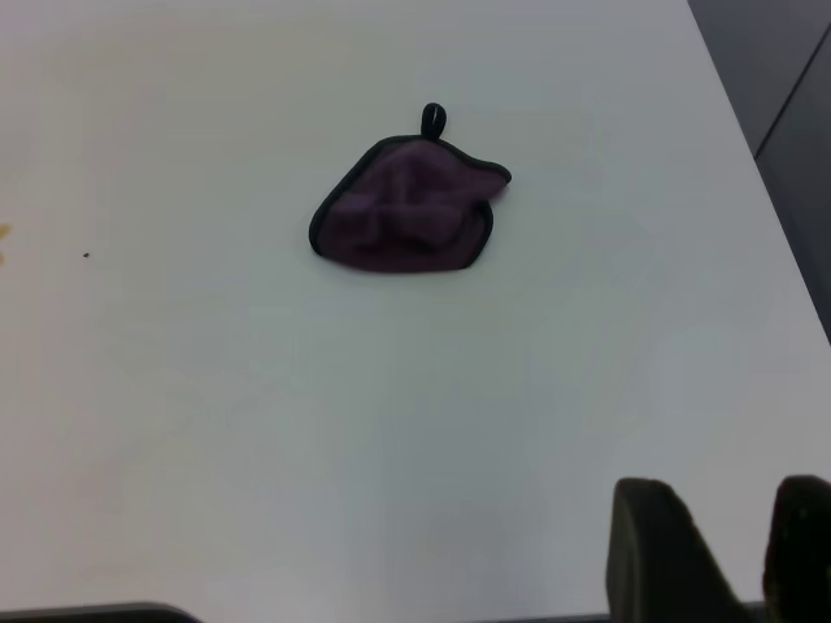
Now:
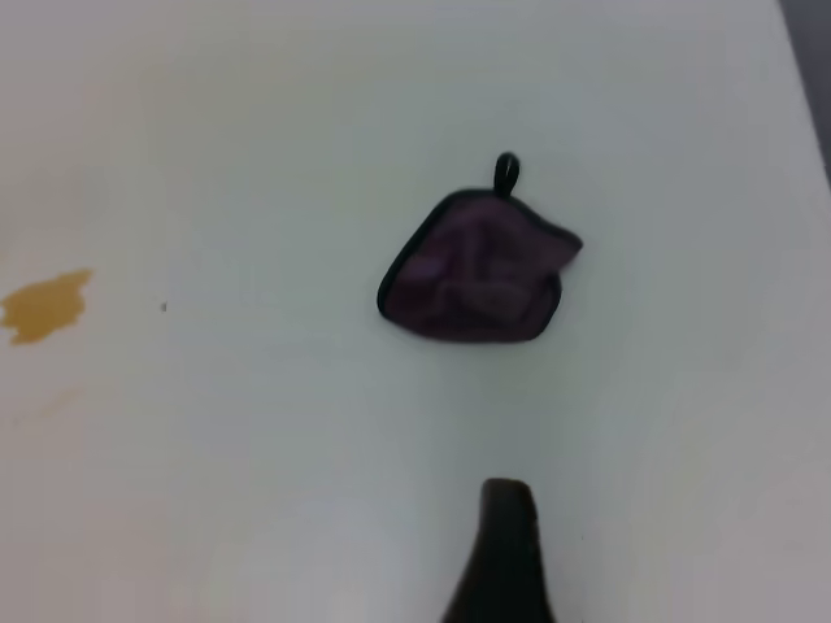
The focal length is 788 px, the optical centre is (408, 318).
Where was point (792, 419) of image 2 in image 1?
[729, 324]
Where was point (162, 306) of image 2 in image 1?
[86, 255]
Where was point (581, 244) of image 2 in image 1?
[510, 177]
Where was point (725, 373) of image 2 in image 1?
[658, 287]
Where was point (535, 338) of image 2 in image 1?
[468, 266]
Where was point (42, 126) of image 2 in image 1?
out of view
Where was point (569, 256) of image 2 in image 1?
[499, 187]
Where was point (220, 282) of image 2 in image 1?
[146, 228]
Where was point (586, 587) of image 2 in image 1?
[536, 490]
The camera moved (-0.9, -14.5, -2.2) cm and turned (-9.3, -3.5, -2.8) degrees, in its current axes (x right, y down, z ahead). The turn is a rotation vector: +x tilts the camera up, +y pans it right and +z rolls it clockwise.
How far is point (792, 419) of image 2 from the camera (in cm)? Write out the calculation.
Same point in image 1: (729, 324)
Lens distortion: small
Without the rotation = (729, 324) rotated by (9.3, 3.5, 2.8) degrees = (793, 211)
Shift in y = 211 − 419 = -208 px
Pixels from centre = 211 − 318 = -107 px
Depth = (focal length × move down − pixels from centre × move ahead) / shift = (788 × (-14.5) − (-107) × (-2.2)) / (-208) = (-11426 − 235.4) / (-208) = -11661.4 / (-208) = 56.1 cm
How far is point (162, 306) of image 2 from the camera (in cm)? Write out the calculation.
Same point in image 1: (86, 255)
Lens distortion: small
Without the rotation = (86, 255) rotated by (9.3, 3.5, 2.8) degrees = (139, 112)
Shift in y = 112 − 306 = -194 px
Pixels from centre = 112 − 318 = -206 px
Depth = (focal length × move down − pixels from centre × move ahead) / shift = (788 × (-14.5) − (-206) × (-2.2)) / (-194) = (-11426 − 453.2) / (-194) = -11879.2 / (-194) = 61.2 cm
